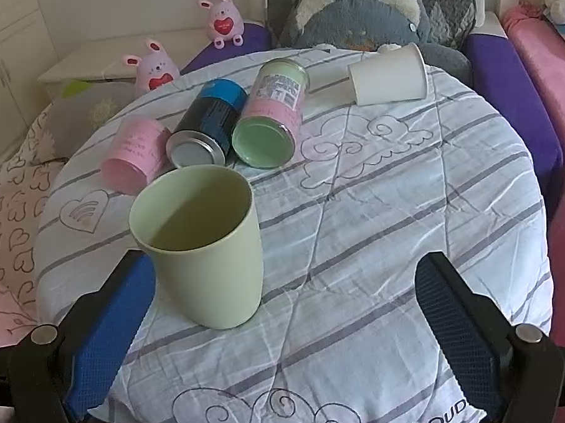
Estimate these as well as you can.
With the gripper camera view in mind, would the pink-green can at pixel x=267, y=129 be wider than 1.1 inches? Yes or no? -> Yes.
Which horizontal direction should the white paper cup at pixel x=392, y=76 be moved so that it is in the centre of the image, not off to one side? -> left
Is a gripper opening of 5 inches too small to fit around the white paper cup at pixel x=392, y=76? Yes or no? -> No.
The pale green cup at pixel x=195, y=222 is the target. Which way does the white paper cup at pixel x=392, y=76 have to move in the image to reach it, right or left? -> left
